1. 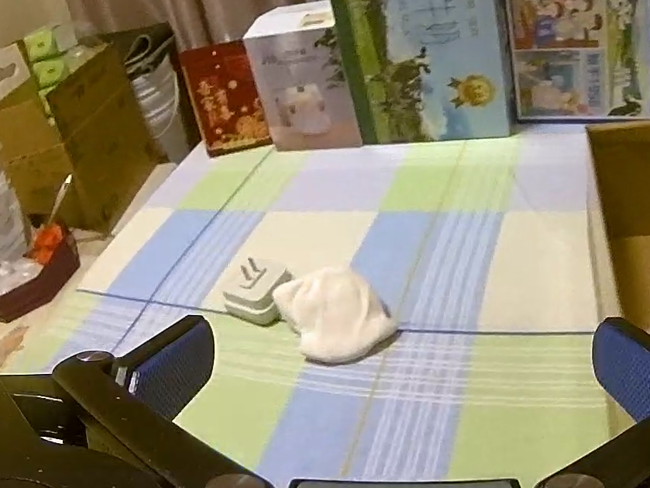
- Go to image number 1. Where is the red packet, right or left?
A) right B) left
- B
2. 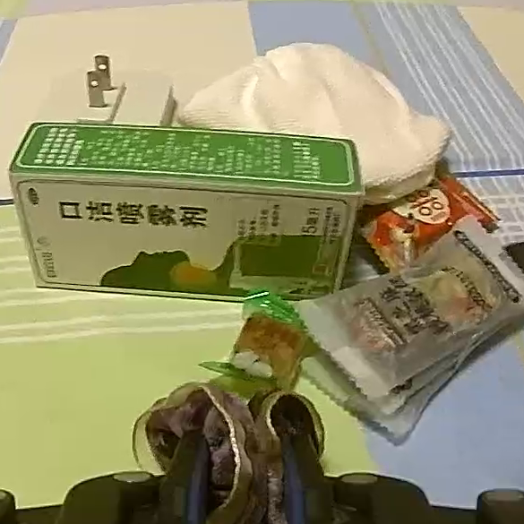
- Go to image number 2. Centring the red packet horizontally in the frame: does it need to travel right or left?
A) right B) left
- B
